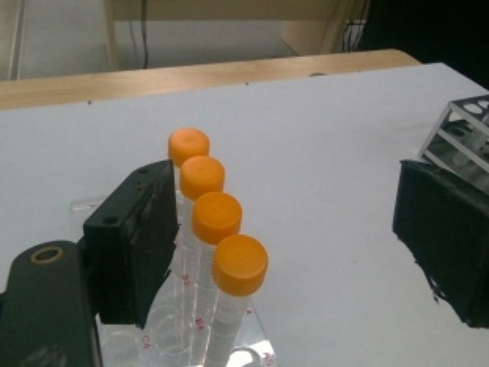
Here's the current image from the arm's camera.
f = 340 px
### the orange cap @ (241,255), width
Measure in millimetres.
19 millimetres

